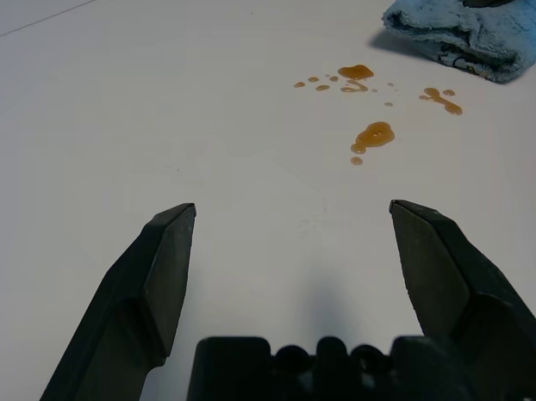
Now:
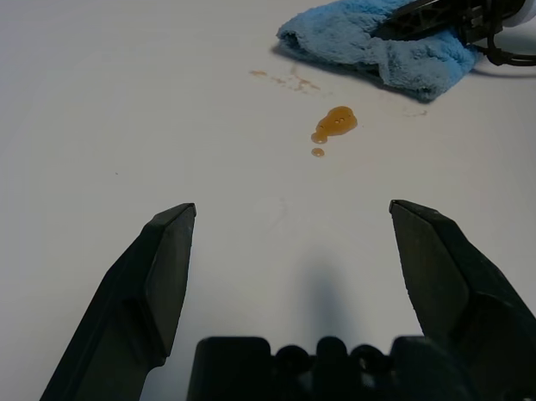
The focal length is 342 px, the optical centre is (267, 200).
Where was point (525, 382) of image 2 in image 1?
on the gripper
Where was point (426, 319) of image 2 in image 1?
on the gripper
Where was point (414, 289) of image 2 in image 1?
on the gripper
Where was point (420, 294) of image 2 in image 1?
on the gripper
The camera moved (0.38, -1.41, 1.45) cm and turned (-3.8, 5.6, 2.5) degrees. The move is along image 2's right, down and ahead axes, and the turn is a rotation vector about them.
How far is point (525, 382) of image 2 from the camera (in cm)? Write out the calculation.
Same point in image 1: it moves with the camera, so can't triangulate
Depth by eye ≈ 6.5 cm
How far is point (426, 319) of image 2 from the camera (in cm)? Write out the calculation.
Same point in image 1: it moves with the camera, so can't triangulate
Depth by eye ≈ 9.6 cm
